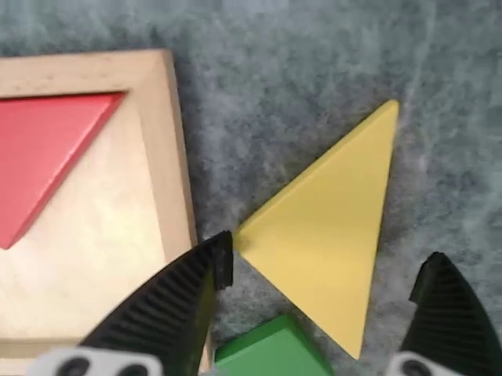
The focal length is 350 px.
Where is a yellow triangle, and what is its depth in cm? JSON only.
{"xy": [329, 228], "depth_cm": 11.5}
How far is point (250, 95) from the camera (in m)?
0.107
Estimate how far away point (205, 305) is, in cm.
10.0
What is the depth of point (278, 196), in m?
0.114
